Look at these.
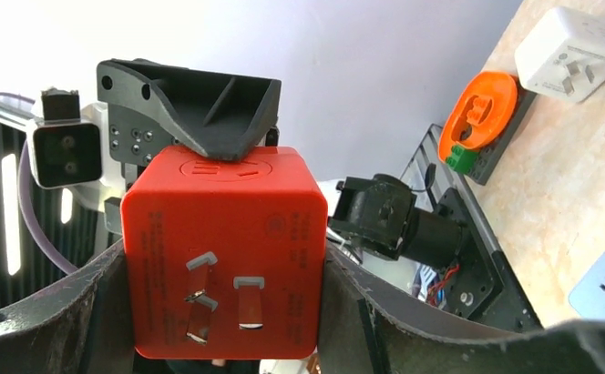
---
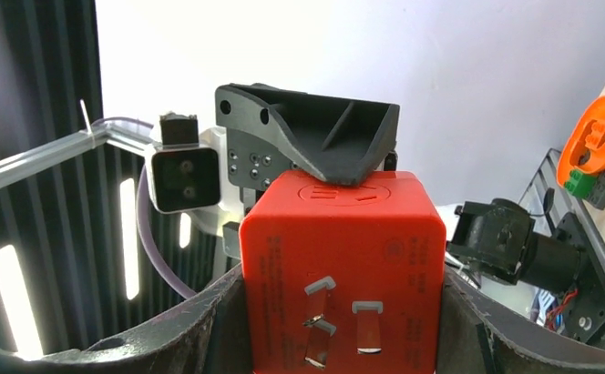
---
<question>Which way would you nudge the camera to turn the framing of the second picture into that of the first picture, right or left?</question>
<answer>right</answer>
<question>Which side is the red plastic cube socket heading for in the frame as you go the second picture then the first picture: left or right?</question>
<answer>left</answer>
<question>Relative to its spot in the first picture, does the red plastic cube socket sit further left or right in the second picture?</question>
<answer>right</answer>
